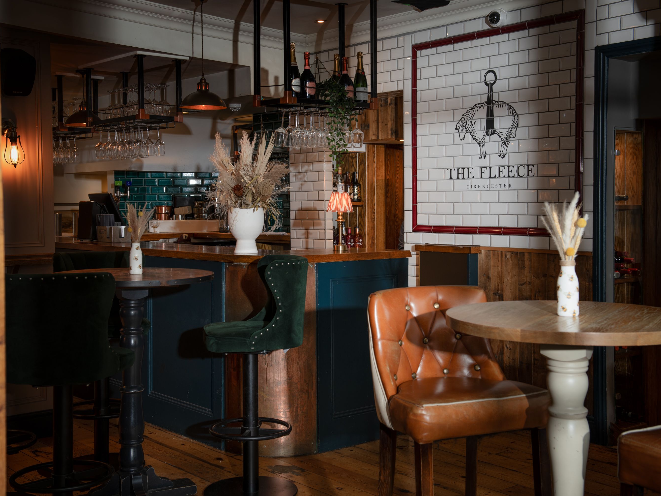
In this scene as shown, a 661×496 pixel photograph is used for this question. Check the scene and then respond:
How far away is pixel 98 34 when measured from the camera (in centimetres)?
525

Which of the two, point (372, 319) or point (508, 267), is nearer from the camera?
point (372, 319)

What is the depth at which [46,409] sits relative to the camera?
4.75 m

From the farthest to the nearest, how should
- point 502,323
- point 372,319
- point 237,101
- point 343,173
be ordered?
point 237,101, point 343,173, point 372,319, point 502,323

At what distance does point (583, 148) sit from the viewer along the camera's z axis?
445 cm

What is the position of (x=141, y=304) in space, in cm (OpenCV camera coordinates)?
(-90, 27, 333)

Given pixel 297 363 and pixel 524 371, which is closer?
pixel 297 363

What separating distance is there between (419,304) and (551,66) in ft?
8.27

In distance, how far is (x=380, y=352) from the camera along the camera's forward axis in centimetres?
269

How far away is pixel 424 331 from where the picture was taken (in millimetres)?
2860

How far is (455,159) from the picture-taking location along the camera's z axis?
5.21 meters

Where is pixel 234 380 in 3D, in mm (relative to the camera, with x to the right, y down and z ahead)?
(-561, 774, 4076)

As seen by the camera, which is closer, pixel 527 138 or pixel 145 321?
pixel 145 321

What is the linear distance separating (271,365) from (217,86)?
4.17 meters

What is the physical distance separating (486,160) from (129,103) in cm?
399

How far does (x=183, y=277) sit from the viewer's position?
3.21 m

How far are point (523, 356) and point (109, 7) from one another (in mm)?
3980

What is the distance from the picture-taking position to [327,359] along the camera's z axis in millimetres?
4070

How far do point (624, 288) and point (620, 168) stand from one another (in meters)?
0.75

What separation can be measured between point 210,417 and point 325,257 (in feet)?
4.03

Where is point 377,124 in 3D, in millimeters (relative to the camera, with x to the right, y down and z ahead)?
(404, -1054, 5966)

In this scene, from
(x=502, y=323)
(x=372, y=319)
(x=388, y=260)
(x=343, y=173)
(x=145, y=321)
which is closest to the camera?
(x=502, y=323)

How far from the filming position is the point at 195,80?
26.4 ft
